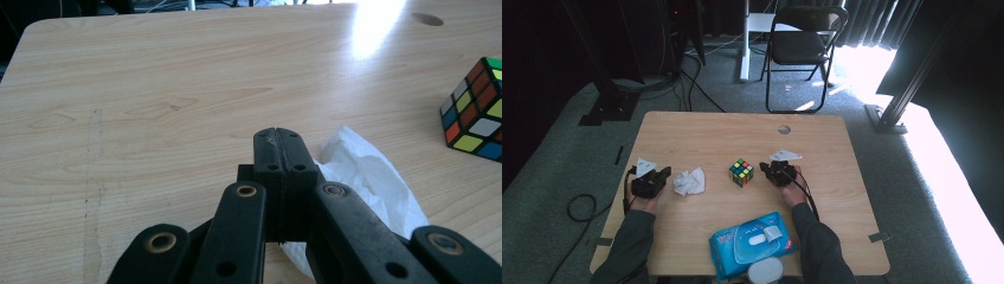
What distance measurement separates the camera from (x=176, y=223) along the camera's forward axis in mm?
155

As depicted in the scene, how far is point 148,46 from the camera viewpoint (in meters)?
0.288

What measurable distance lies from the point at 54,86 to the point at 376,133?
0.290 meters

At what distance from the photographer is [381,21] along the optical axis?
0.383 metres

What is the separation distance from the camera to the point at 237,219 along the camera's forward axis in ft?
0.203

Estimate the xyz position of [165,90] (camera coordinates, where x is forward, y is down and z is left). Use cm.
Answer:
(23.9, -4.8, 7.9)

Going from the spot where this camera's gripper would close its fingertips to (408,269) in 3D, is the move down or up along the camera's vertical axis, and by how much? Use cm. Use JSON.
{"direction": "down", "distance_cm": 1.6}

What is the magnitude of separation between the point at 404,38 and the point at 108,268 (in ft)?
1.365

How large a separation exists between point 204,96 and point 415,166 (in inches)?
7.31

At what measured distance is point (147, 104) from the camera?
224 millimetres

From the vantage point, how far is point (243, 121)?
219 millimetres

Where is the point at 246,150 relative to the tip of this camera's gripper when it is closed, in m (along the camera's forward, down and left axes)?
(0.084, -0.002, 0.014)

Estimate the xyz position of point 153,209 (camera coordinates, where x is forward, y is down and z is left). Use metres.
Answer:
(0.160, 0.042, 0.061)

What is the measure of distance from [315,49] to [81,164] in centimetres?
27.0

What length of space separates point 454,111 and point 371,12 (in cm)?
25.8

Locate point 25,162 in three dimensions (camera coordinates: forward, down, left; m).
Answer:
(0.176, 0.014, 0.156)

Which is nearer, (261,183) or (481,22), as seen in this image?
(261,183)

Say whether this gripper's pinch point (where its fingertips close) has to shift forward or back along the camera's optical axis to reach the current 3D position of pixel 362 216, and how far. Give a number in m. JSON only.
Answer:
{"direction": "back", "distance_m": 0.052}

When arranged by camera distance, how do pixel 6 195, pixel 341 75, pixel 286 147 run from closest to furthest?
pixel 286 147, pixel 6 195, pixel 341 75

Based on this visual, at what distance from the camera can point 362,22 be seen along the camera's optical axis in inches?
14.78

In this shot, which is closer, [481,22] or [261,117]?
[261,117]

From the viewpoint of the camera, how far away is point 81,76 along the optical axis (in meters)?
0.245

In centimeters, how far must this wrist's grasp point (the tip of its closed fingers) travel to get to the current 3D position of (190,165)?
8.9

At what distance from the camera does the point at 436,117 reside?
0.241m

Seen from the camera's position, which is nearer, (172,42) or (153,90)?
(153,90)

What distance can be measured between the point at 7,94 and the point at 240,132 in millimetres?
203

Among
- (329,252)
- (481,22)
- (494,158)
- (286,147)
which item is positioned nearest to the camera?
(329,252)
